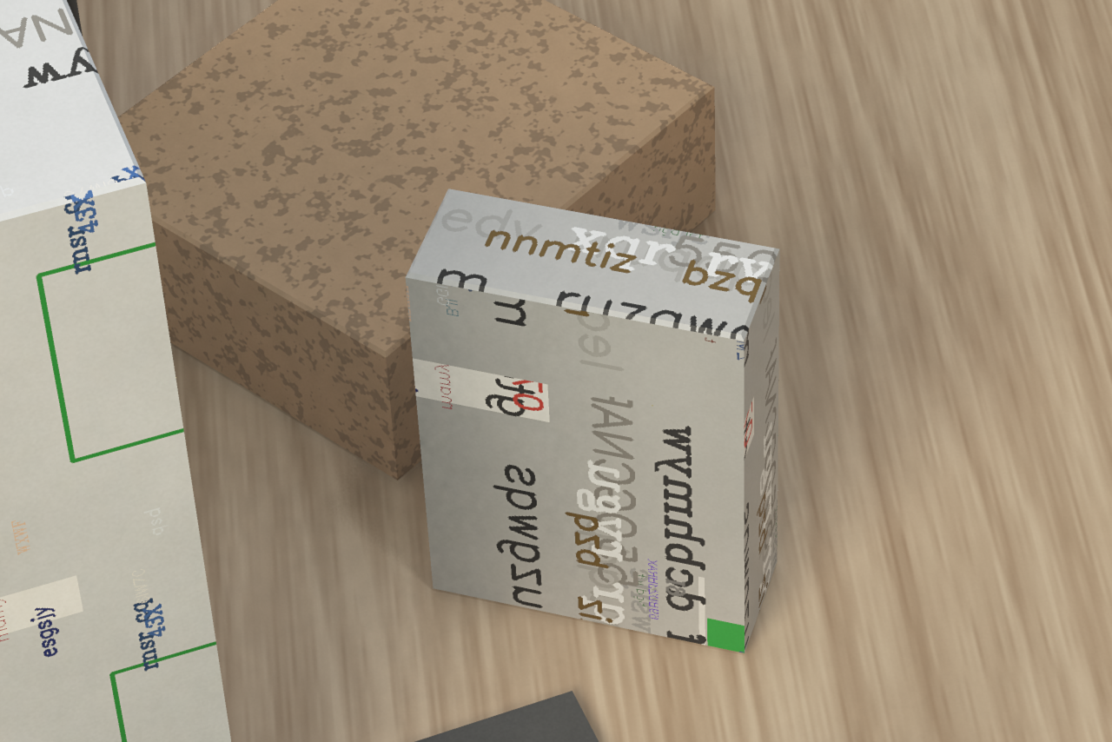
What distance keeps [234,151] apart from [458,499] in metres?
0.113

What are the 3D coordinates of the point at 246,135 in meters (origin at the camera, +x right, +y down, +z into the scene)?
(-0.070, -0.053, 0.842)

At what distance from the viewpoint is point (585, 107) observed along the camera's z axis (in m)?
0.845

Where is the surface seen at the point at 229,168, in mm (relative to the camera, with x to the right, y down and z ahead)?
(-73, -45, 834)

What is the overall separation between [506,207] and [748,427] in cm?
6.5

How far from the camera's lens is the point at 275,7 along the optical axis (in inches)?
34.41

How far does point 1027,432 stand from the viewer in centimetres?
82.2

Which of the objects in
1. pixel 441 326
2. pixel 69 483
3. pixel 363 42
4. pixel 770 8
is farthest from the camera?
pixel 770 8

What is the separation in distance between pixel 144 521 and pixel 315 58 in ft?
0.833

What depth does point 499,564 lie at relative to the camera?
0.783 m

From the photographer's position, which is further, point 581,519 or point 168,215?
point 168,215

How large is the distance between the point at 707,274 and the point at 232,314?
0.140m

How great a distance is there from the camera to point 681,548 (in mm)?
762

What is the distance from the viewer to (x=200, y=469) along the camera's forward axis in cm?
82.3

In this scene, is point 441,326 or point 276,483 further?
point 276,483

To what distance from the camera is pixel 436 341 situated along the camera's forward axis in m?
0.741

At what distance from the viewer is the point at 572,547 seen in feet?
2.532
